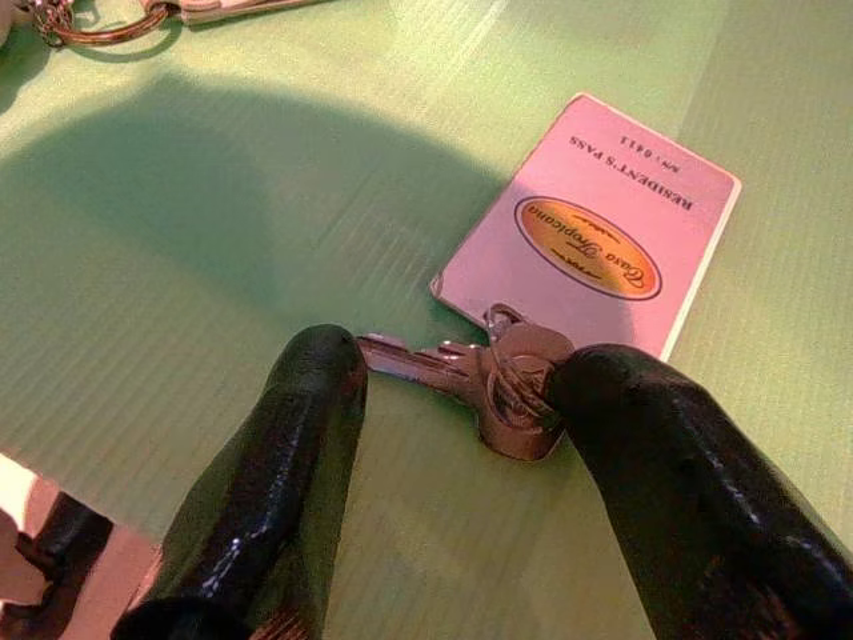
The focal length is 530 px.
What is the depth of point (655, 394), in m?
0.07
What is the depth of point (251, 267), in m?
0.11
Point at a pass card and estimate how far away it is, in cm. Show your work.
Pixel: (589, 243)
Edge pixels: (503, 192), (692, 297)
Apparent size = sqrt((692 - 503)**2 + (297 - 192)**2) = 216 px
True size ~ 5.2 cm
Distance from the camera = focal length * true size / apparent size = 530 * 5.2 / 216 = 12.8 cm
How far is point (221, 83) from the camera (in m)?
0.13
